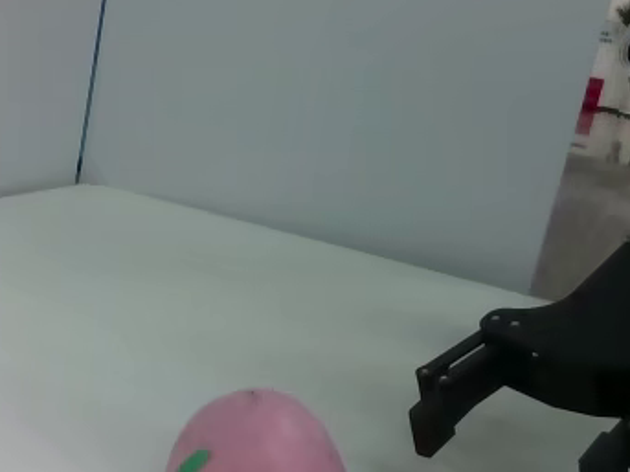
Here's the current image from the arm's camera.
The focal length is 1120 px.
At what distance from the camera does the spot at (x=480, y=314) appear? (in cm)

76.7

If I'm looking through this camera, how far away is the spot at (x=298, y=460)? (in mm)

367

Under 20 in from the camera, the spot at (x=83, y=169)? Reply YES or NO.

NO.

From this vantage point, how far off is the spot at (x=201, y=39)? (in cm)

90.6

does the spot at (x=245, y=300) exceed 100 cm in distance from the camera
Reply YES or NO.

NO.

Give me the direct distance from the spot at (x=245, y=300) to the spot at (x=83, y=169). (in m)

0.310

